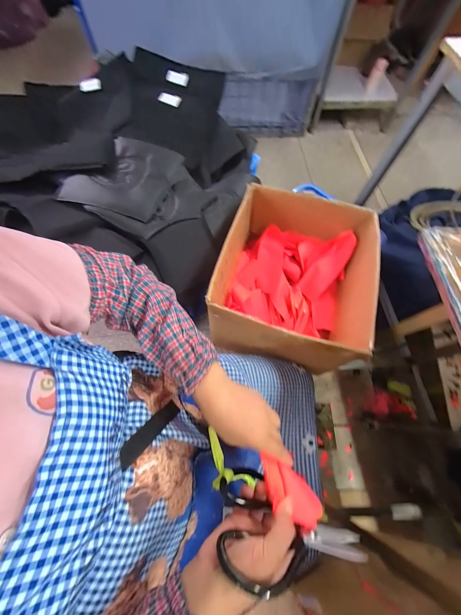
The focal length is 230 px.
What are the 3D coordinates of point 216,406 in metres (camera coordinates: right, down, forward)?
(-0.017, 0.124, 0.292)

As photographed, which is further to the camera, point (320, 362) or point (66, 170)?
point (66, 170)

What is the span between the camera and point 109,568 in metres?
0.238

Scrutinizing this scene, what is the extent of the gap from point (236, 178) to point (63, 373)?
0.716m

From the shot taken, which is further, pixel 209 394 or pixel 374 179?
pixel 374 179

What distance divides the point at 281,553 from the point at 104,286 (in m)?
0.349

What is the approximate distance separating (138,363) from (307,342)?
310 mm

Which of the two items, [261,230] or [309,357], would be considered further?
[261,230]

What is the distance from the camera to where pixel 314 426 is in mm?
528

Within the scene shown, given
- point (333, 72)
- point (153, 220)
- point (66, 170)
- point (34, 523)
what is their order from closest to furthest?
point (34, 523) < point (153, 220) < point (66, 170) < point (333, 72)

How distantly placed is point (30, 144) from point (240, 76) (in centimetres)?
113.0

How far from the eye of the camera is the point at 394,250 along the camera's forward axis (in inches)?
39.54

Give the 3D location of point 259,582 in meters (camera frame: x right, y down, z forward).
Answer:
(0.027, 0.261, 0.222)

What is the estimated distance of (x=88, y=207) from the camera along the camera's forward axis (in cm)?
61.8

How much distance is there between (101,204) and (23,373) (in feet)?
1.942

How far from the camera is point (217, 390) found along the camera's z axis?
0.306 metres

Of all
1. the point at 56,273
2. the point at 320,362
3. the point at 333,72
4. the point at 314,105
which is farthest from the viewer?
the point at 333,72

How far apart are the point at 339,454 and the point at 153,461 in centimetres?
87.0

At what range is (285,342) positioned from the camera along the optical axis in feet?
1.590

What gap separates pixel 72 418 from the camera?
7.45 inches

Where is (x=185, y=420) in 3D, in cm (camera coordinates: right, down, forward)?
(-7.5, 18.9, 39.1)

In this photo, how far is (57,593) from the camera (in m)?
0.168

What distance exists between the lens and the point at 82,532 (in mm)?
182
